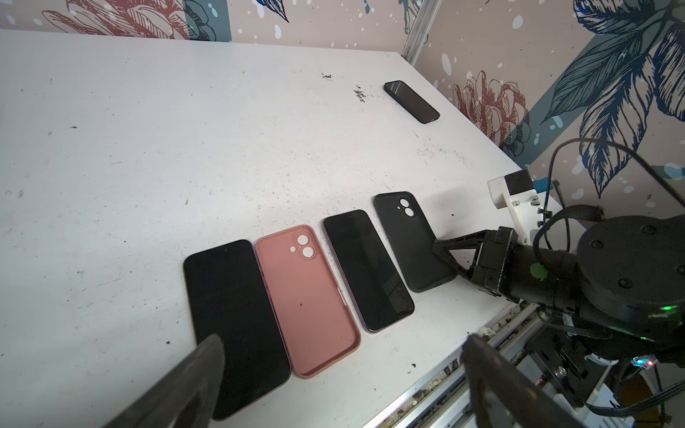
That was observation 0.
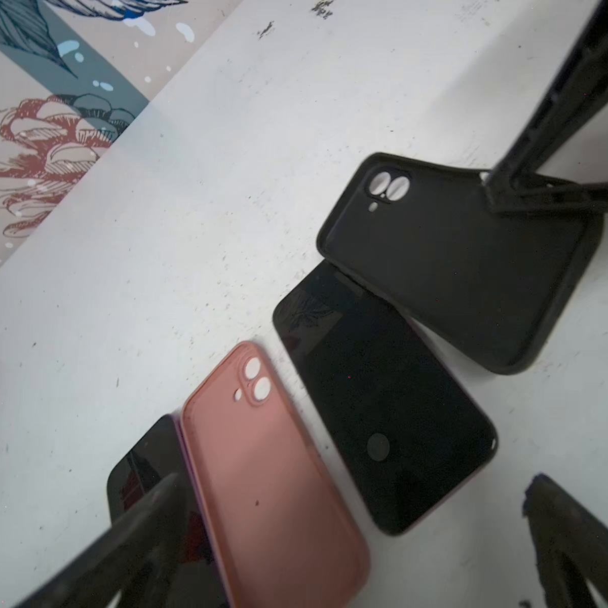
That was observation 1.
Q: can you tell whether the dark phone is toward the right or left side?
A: right
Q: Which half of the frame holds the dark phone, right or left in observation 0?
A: left
